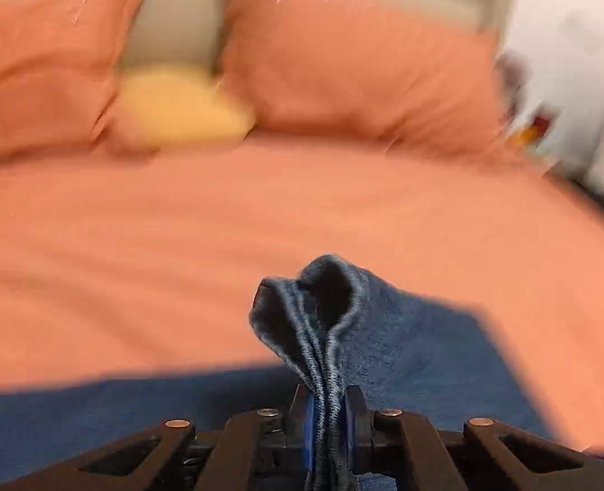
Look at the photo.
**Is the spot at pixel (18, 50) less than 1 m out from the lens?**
yes

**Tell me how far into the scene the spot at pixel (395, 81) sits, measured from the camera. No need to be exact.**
The spot at pixel (395, 81) sits about 76 cm away.

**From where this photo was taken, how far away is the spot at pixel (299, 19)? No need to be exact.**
About 72 cm from the camera.

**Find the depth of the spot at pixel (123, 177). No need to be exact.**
Its depth is about 46 cm.

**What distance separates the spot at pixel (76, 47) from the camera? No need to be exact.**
Roughly 55 cm from the viewpoint.

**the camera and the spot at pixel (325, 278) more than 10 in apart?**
no

